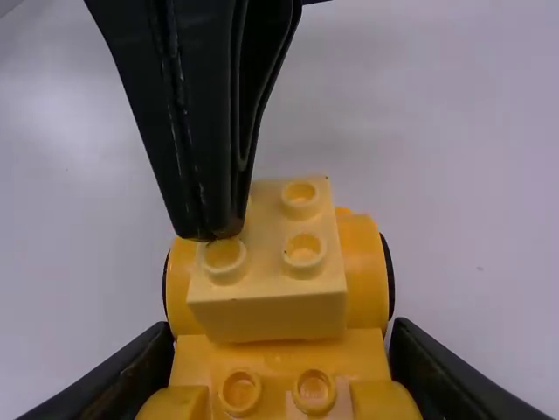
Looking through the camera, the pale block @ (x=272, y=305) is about 7.2 cm away.
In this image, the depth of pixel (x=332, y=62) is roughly 21.3 cm.
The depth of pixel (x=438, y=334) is 10.2 cm.
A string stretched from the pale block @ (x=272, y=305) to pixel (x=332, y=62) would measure 18.4 cm.
